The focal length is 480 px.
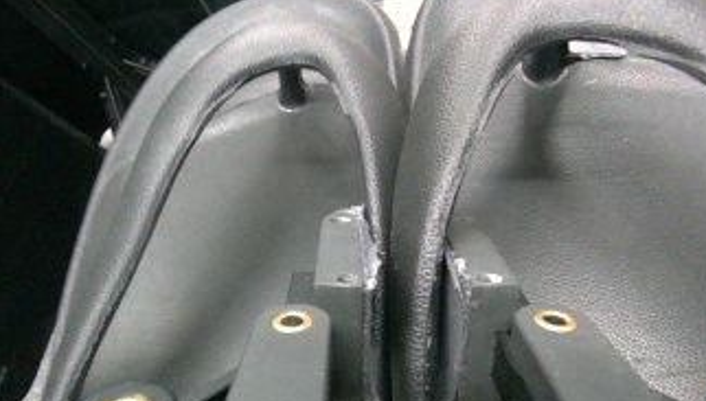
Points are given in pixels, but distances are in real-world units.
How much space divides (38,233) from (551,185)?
132.4 centimetres

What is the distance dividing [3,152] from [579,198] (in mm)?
1300

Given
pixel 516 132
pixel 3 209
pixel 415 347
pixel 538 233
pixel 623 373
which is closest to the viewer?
pixel 623 373

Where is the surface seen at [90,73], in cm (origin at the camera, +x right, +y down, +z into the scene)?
(-69.8, -33.9, 128.5)

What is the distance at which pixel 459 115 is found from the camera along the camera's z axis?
92 mm

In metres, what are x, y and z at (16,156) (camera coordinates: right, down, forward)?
(-0.790, -0.103, 1.122)

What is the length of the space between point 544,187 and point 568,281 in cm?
3.3

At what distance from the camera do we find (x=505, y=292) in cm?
7.4

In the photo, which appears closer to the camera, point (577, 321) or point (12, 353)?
point (577, 321)

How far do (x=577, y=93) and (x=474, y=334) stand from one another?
4.29 inches

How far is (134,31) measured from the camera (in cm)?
131.2

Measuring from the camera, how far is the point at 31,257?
114.8 cm

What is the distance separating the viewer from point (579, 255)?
0.115 meters

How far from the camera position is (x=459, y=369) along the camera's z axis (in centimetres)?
7.9

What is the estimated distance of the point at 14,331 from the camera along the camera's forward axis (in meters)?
1.109

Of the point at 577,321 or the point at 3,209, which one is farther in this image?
the point at 3,209

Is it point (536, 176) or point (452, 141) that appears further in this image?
point (536, 176)

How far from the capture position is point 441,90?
0.095 meters

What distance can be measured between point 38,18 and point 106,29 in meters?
0.192

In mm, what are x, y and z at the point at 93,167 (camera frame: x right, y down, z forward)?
(-720, -91, 1327)

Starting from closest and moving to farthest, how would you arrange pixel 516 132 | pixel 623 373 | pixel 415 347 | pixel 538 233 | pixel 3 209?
pixel 623 373, pixel 415 347, pixel 538 233, pixel 516 132, pixel 3 209

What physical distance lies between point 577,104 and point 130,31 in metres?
1.410

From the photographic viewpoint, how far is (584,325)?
6.9cm
